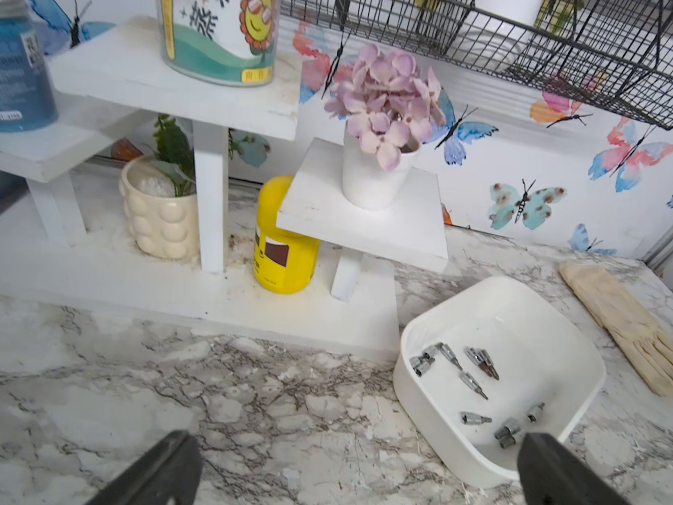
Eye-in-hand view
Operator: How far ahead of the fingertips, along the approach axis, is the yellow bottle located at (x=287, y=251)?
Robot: The approach depth from the fingertips to the yellow bottle located at (x=287, y=251) is about 263 mm.
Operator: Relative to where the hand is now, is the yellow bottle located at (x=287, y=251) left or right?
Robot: To bring the tool in line with the yellow bottle located at (x=287, y=251), nudge it left.
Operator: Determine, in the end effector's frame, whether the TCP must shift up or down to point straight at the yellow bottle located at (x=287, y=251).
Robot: For pointing at the yellow bottle located at (x=287, y=251), the required vertical shift in the gripper's frame is down.
